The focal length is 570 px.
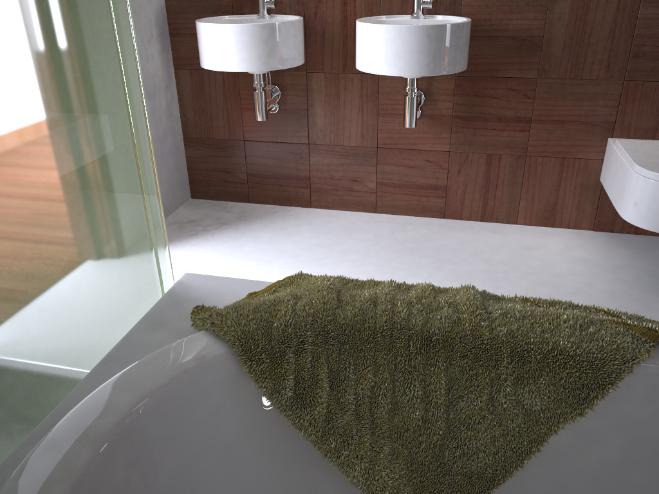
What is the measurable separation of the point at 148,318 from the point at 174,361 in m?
0.21

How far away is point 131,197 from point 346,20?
1589 millimetres

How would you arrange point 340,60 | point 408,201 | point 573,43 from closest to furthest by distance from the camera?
point 573,43, point 340,60, point 408,201

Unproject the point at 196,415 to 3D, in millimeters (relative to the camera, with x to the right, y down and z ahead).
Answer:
(-214, 272, 919)

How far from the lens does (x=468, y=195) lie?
2529 mm

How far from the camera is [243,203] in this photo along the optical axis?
282 centimetres

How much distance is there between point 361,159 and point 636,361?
1.82 m

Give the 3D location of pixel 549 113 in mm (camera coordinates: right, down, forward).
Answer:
(888, -538, 2299)

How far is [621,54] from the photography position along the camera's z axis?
84.6 inches

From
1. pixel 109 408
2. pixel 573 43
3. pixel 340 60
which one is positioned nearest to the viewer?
pixel 109 408

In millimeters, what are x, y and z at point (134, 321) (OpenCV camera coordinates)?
(-375, 144, 1099)

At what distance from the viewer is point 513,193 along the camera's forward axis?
8.13ft

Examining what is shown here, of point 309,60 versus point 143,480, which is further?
point 309,60

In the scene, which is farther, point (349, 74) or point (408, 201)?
point (408, 201)

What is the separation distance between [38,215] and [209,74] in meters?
1.90

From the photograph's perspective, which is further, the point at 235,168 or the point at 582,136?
the point at 235,168

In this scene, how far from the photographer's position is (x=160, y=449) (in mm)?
866

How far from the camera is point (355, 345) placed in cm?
96

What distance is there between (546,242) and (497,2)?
970mm

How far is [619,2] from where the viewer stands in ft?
6.81

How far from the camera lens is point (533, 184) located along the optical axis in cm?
244

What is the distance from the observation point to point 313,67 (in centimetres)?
244

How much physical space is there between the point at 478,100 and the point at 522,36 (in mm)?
288
